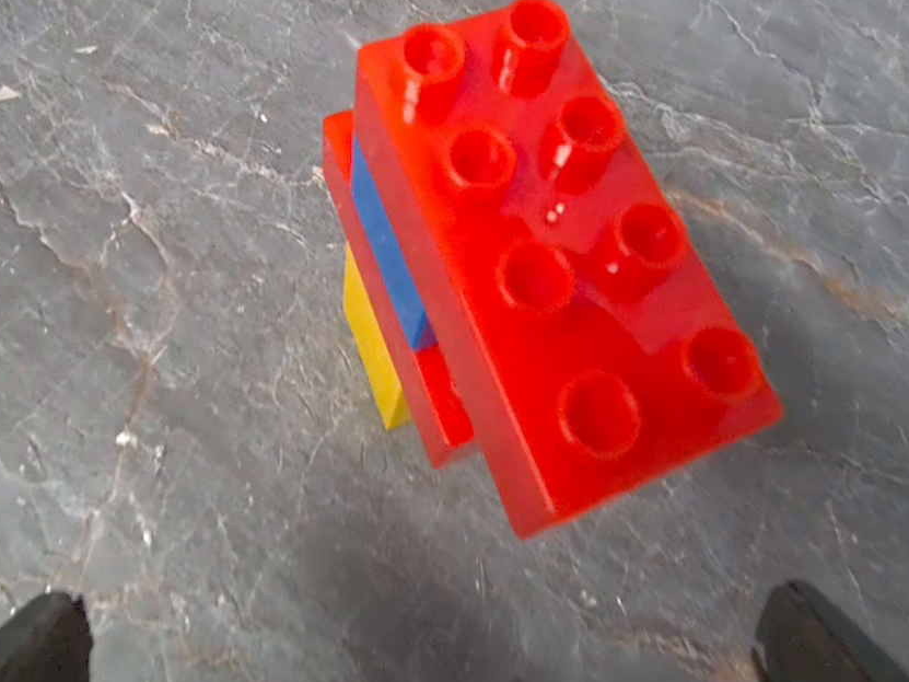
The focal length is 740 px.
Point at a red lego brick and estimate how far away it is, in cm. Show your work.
Pixel: (603, 361)
Opposite edges: (443, 25), (652, 477)
Size in the image = √((652 − 443)² + (477 − 25)²) = 498 px
Physical size ≈ 6.0 cm
Depth = focal length × physical size / size in the image = 740 × 6.0 / 498 = 8.9 cm
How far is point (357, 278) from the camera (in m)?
0.171
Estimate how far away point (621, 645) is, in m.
0.164
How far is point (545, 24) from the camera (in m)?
0.107
